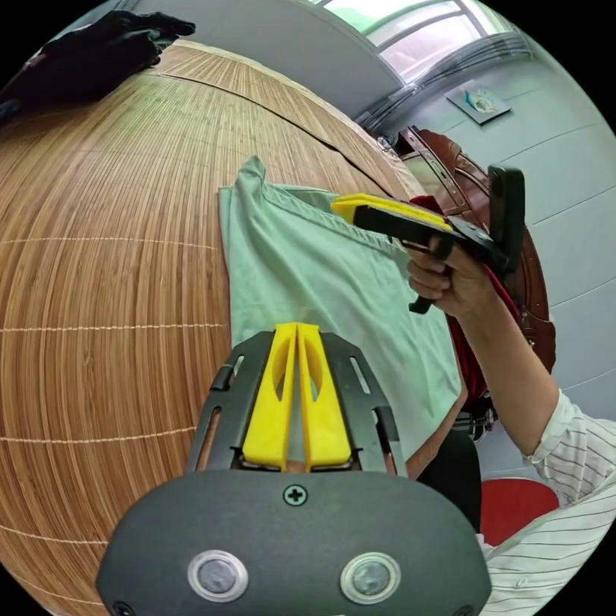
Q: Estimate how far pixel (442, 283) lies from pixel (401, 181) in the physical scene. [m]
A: Close to 1.589 m.
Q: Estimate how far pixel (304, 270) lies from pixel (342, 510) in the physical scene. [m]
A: Close to 0.230 m.
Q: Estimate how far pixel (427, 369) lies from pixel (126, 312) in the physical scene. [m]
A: Close to 0.498 m.
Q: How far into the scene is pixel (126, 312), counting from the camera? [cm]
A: It's 11.9 cm away.
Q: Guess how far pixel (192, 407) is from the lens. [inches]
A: 5.0 in from the camera.
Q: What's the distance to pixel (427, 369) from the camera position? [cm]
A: Maybe 40.4 cm.
